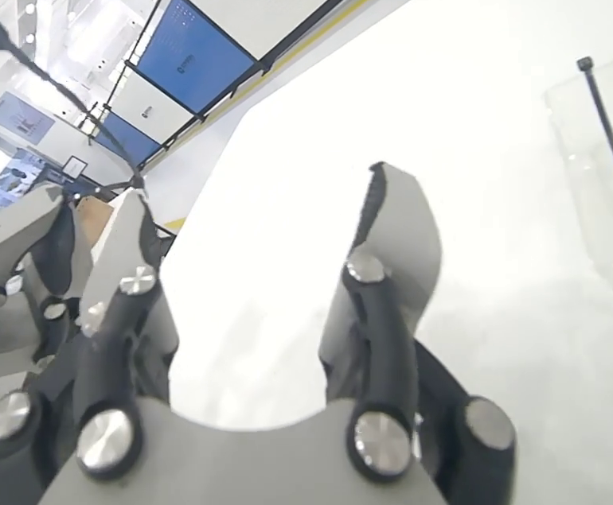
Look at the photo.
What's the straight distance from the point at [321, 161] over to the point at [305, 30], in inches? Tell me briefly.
Looks like 102.8 in.
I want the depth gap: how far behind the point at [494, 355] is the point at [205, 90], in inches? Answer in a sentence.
It's 121.6 in deeper.
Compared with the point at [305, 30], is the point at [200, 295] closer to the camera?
yes
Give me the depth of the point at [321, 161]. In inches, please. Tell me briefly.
14.6 in or so.
